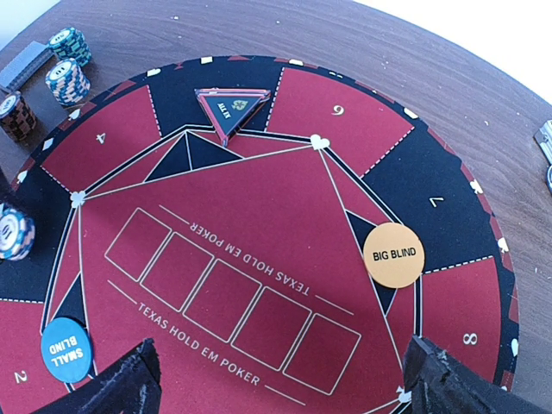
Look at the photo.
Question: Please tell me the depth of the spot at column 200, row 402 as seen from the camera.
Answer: Approximately 0.151 m

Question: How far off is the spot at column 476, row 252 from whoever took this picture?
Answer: Approximately 0.203 m

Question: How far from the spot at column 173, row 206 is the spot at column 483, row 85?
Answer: Approximately 0.397 m

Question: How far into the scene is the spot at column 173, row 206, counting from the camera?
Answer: Approximately 0.206 m

